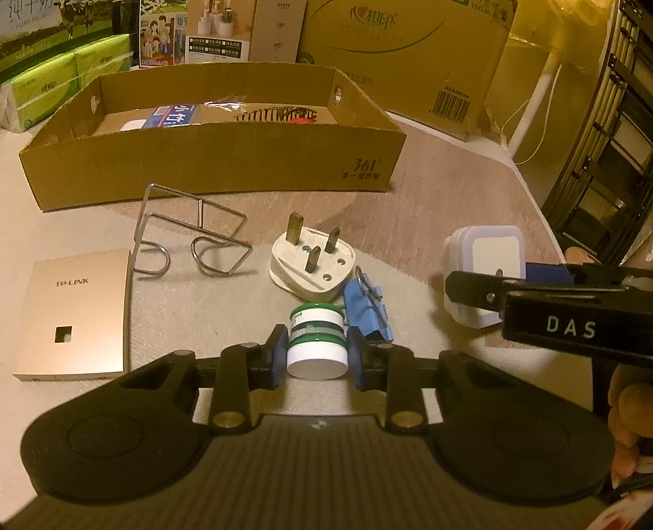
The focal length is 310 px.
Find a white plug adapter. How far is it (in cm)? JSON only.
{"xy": [311, 263], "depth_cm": 17.8}
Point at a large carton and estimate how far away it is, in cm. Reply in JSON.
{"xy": [255, 131], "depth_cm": 20.4}
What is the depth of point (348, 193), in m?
0.275
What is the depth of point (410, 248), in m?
0.243
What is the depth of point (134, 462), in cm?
4.0
